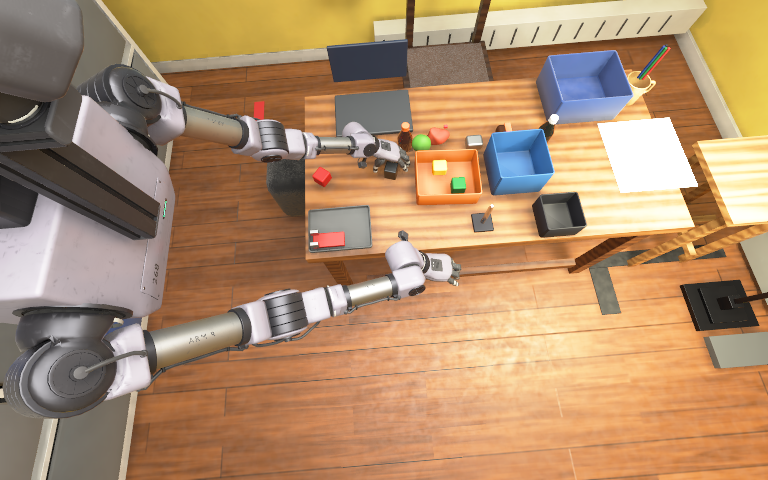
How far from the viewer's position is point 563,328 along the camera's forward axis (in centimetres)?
186.3

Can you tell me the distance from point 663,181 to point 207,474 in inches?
89.95

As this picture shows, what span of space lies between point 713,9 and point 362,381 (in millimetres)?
3053

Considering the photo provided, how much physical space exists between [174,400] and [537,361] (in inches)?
72.00

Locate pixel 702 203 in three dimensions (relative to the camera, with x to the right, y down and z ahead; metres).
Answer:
(1.836, -0.210, 2.076)

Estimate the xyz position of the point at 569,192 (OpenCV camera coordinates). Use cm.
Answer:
(62.4, -16.0, 121.2)

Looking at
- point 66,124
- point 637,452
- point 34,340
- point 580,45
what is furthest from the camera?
point 580,45

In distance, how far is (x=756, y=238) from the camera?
6.074ft

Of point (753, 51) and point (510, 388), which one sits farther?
point (753, 51)

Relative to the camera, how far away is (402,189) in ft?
4.339

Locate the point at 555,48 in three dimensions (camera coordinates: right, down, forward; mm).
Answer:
(1188, -1327, 2496)

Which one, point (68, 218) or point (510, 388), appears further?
point (510, 388)

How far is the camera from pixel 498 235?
1.252 metres

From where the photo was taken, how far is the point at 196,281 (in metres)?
2.003

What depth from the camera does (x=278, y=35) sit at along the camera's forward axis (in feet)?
7.626

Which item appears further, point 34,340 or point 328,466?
point 328,466

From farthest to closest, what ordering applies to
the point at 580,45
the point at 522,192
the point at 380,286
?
the point at 580,45, the point at 522,192, the point at 380,286

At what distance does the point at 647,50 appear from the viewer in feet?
8.094

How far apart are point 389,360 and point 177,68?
2.406 meters

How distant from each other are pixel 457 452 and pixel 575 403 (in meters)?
0.620

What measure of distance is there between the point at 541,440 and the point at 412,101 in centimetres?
164.6

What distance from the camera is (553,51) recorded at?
248.7cm

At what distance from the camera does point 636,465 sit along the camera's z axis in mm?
1650
